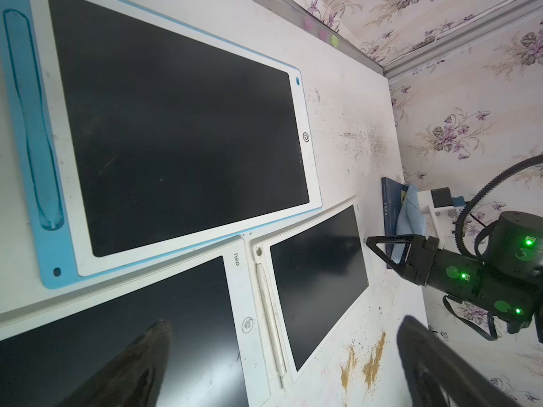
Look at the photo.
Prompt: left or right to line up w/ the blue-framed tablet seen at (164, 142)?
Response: Left.

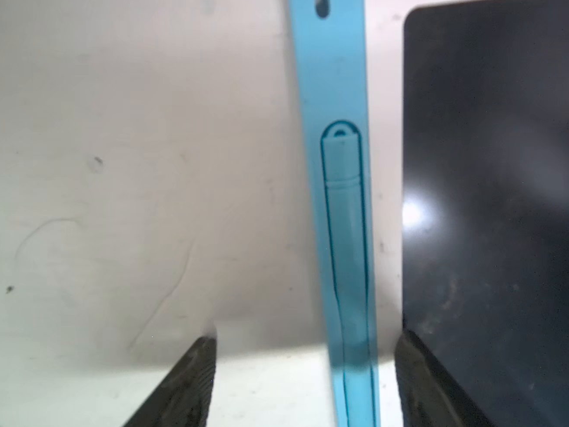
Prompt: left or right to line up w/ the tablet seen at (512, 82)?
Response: Right.

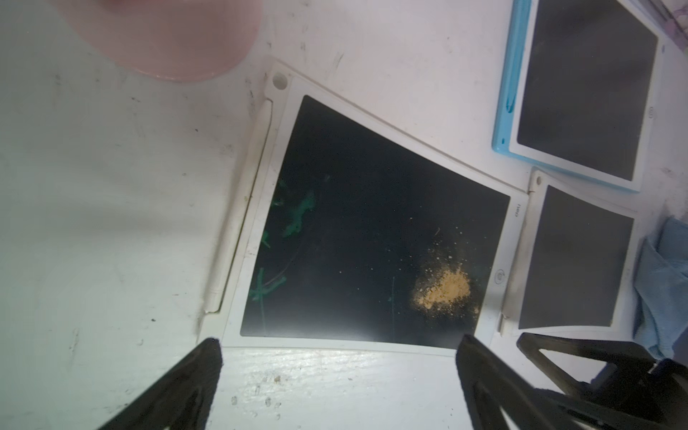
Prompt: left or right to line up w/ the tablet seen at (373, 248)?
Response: Right.

